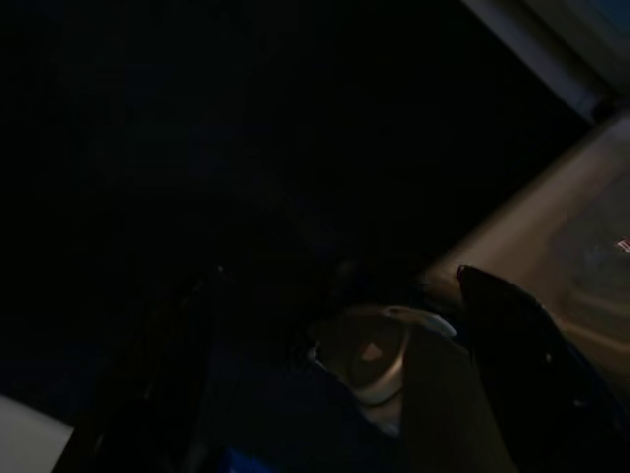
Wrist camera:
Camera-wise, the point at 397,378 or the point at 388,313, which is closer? the point at 397,378
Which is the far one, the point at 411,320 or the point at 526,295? the point at 411,320
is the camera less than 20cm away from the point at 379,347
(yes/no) no
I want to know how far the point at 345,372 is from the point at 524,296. 25.6cm
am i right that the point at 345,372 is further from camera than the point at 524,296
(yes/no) yes
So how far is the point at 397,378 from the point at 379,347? 3.3cm
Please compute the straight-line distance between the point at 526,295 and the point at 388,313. 23.6cm
